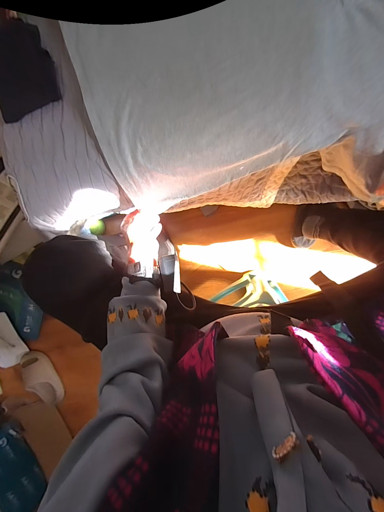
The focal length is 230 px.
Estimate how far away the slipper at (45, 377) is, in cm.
88.0
